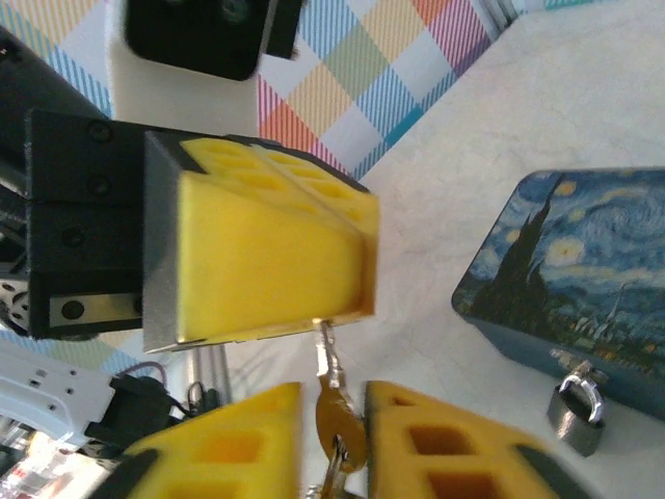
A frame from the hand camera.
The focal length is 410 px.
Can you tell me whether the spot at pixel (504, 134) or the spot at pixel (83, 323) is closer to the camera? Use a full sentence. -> Depth-wise, of the spot at pixel (504, 134) and the spot at pixel (83, 323), the nearer is the spot at pixel (83, 323).
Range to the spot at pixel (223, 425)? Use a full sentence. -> The z-distance from the camera to the spot at pixel (223, 425) is 71 mm.
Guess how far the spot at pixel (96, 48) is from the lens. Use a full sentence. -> The distance between the camera and the spot at pixel (96, 48) comes out to 556 mm.
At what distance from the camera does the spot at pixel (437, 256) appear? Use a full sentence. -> The spot at pixel (437, 256) lies at roughly 437 mm from the camera.
